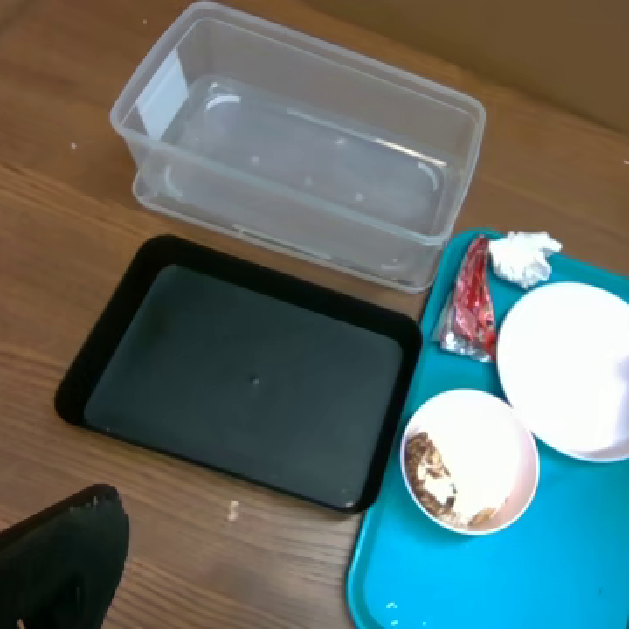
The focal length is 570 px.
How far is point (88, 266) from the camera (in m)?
0.533
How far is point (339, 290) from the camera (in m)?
0.574
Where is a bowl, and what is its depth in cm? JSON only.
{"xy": [465, 420], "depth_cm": 51.2}
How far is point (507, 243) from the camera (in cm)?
59.3
